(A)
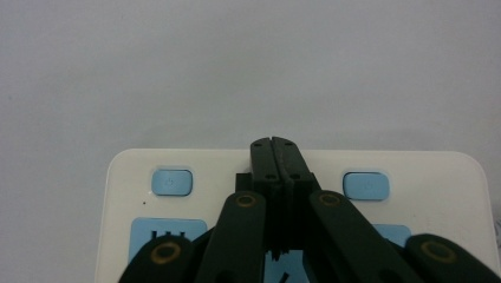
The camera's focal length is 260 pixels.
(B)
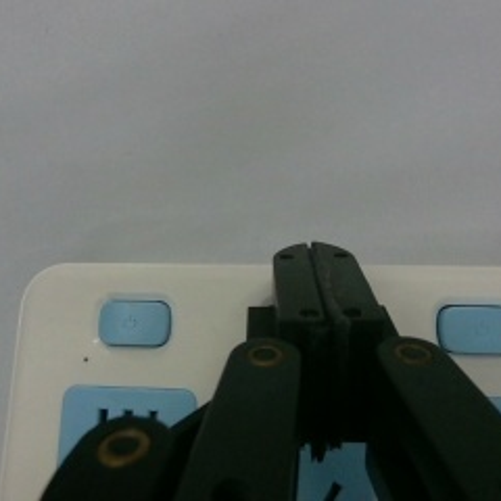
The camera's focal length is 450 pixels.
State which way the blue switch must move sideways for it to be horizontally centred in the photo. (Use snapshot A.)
Right.

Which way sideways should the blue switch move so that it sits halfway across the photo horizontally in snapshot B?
Right.

